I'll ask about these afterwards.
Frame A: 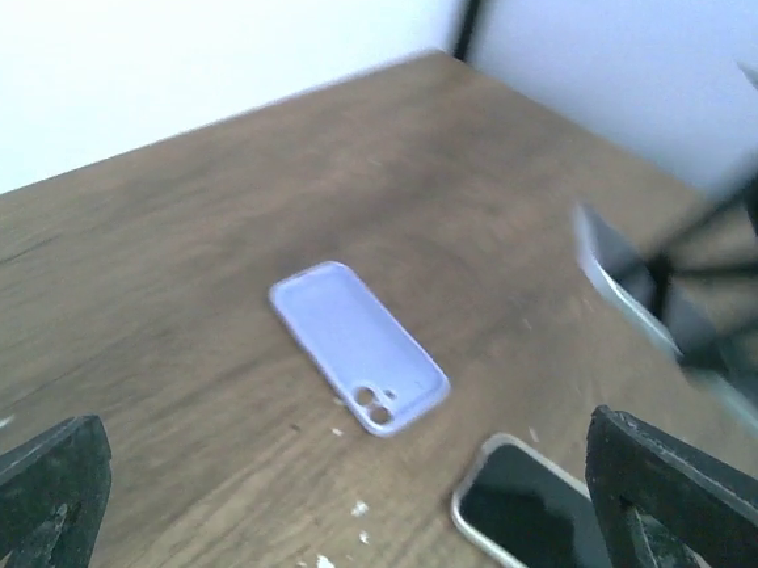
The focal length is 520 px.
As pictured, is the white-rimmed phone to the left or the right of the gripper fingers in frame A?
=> right
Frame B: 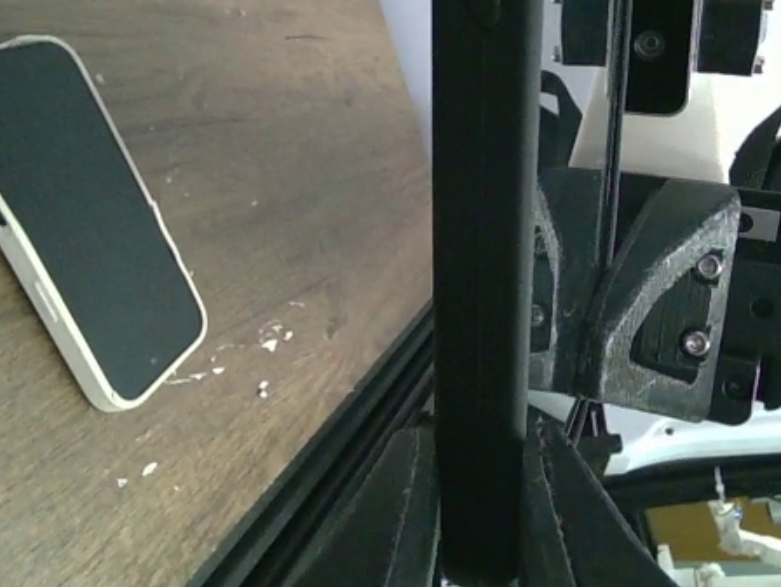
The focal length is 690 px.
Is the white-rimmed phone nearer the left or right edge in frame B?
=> left
